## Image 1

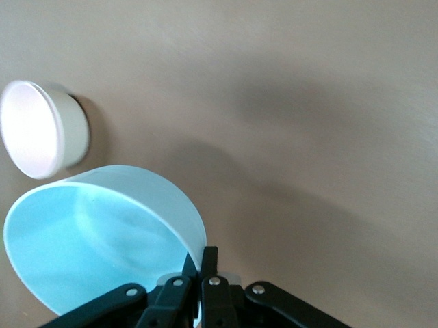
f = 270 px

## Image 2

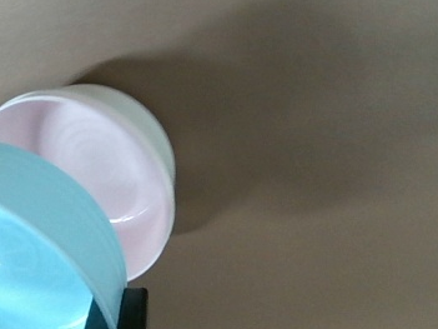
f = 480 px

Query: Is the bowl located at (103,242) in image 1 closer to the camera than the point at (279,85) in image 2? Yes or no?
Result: Yes.
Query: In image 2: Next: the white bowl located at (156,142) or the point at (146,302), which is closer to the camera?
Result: The point at (146,302).
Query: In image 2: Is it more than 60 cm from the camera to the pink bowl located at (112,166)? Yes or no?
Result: No.
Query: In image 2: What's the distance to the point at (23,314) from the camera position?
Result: About 18 cm.
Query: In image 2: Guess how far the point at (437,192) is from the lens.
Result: About 28 cm.
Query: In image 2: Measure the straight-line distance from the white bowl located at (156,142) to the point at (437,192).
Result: About 15 cm.
